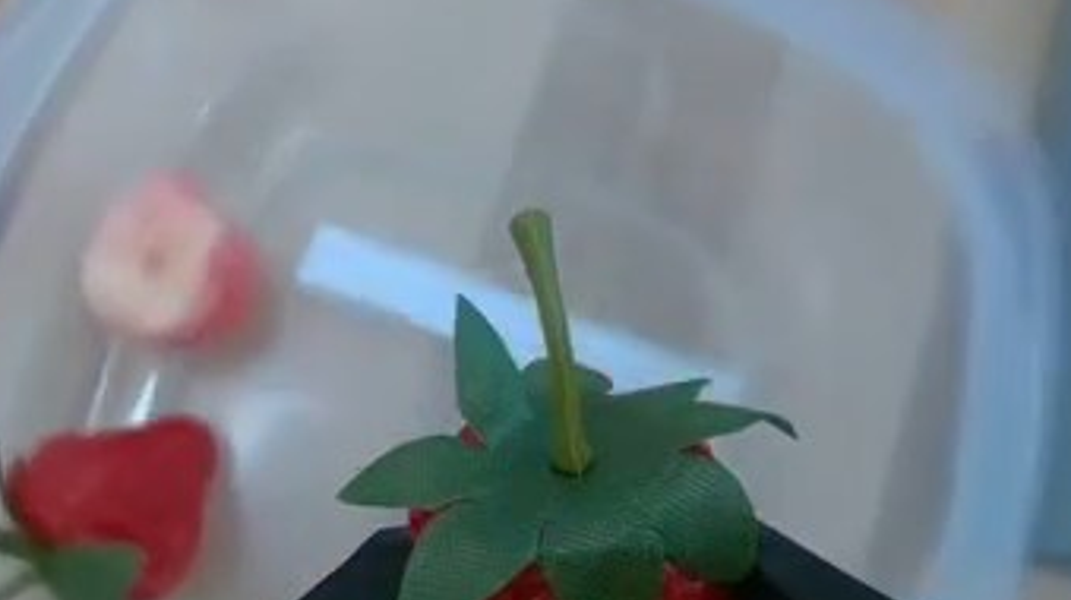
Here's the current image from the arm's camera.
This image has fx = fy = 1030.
How wide does the hand have to open to take the soft-edged pink cube? (in millimeters) -> 29 mm
